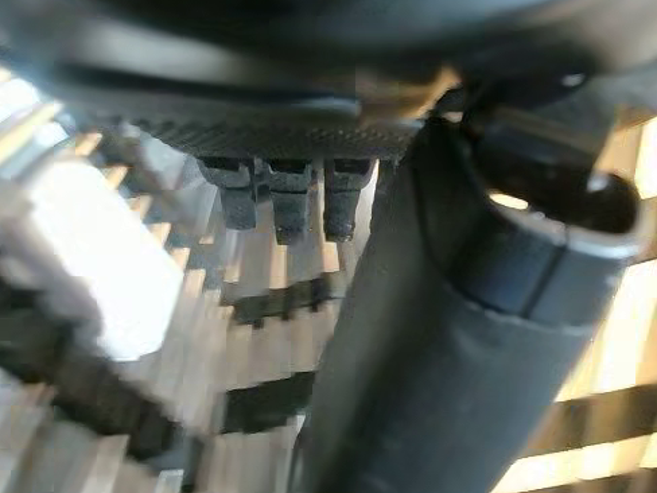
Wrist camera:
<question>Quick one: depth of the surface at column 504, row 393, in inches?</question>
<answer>approximately 2.5 in</answer>
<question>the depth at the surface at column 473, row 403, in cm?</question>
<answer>approximately 6.3 cm</answer>
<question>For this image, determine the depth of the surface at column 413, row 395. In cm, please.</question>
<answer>approximately 6.5 cm</answer>
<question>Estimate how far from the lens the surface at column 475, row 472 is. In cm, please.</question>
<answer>approximately 7.3 cm</answer>
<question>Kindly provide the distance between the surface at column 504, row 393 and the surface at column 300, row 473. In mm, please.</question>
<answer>approximately 56 mm</answer>
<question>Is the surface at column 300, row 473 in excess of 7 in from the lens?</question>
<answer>no</answer>
